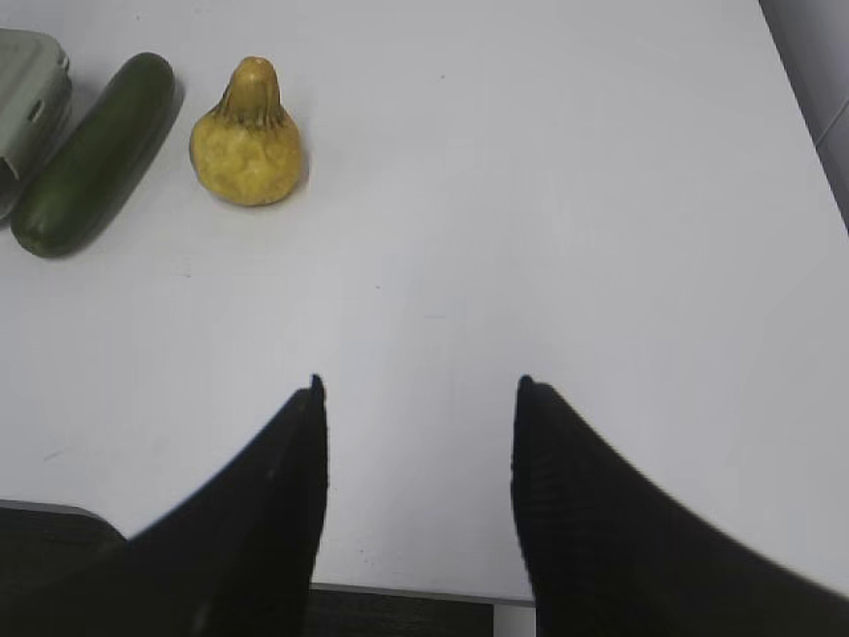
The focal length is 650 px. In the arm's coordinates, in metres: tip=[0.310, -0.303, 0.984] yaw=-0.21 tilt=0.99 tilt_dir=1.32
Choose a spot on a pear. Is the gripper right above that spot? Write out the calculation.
Pear: at (248, 134)
Spot straight below the gripper: (383, 598)
Offset right in the image: about -0.085 m
Offset up in the image: about 0.243 m
Image right, in the arm's axes = (cos(yaw), sin(yaw)) = (cos(-0.21), sin(-0.21)) = (0.978, -0.208)
Image up, in the arm's axes = (-sin(yaw), cos(yaw)) = (0.208, 0.978)
Move = offset right * image right + offset up * image up = -0.085 * (0.978, -0.208) + 0.243 * (0.208, 0.978) = (-0.033, 0.255) m
Target = tip + move = (0.310, -0.303) + (-0.033, 0.255) = (0.277, -0.048) m
Distance to move = sqrt((-0.033)^2 + 0.255^2) = 0.257 m
Lined up (within 0.02 m)? 0.257 >= 0.02, so no
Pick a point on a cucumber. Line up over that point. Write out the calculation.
Cucumber: at (94, 158)
Spot straight below the gripper: (383, 598)
Offset right in the image: about -0.179 m
Offset up in the image: about 0.240 m
Image right, in the arm's axes = (cos(yaw), sin(yaw)) = (cos(-0.21), sin(-0.21)) = (0.978, -0.208)
Image up, in the arm's axes = (-sin(yaw), cos(yaw)) = (0.208, 0.978)
Move = offset right * image right + offset up * image up = -0.179 * (0.978, -0.208) + 0.240 * (0.208, 0.978) = (-0.125, 0.272) m
Target = tip + move = (0.310, -0.303) + (-0.125, 0.272) = (0.185, -0.031) m
Distance to move = sqrt((-0.125)^2 + 0.272^2) = 0.299 m
Lined up before the move (within 0.02 m)? 0.299 >= 0.02, so no
